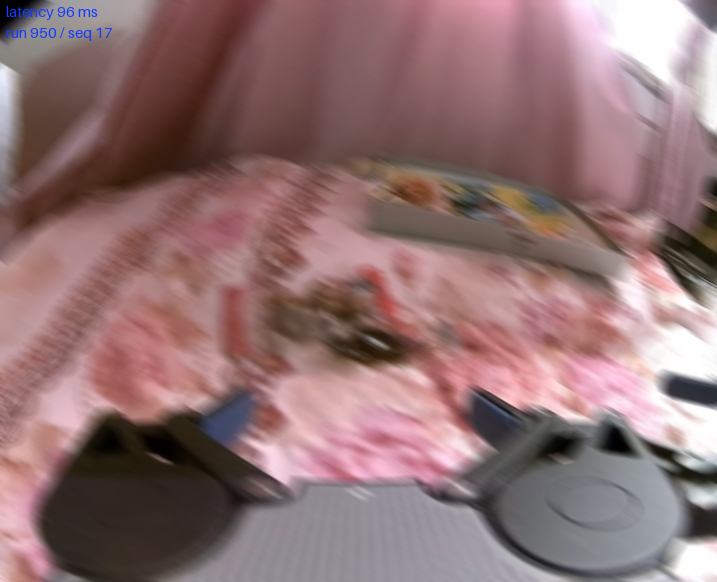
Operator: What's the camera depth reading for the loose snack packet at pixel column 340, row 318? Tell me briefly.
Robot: Roughly 25.7 centimetres.
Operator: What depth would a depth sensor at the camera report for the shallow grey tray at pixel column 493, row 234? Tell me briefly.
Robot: Approximately 33.5 centimetres.
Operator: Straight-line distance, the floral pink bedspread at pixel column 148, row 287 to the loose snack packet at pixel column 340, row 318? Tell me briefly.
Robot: The distance is about 17.7 centimetres.
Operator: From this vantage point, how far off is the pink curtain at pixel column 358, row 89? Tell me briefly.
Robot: 53.6 centimetres or so.
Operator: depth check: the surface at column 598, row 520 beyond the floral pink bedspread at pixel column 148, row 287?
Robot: Nope.
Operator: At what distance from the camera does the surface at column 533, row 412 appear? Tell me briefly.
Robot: I'd say 9.4 centimetres.
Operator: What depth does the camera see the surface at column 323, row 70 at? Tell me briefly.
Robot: The camera is 50.1 centimetres from the surface at column 323, row 70.
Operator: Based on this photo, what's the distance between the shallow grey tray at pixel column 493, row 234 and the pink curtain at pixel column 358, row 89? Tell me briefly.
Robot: 42.4 centimetres or so.
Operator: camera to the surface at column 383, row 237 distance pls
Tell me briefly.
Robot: Depth: 33.9 centimetres.
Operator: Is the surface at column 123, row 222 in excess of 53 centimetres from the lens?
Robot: Nope.
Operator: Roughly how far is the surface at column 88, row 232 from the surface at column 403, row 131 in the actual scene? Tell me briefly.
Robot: approx 57.4 centimetres
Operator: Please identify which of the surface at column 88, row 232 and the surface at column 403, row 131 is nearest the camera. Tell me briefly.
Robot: The surface at column 88, row 232.
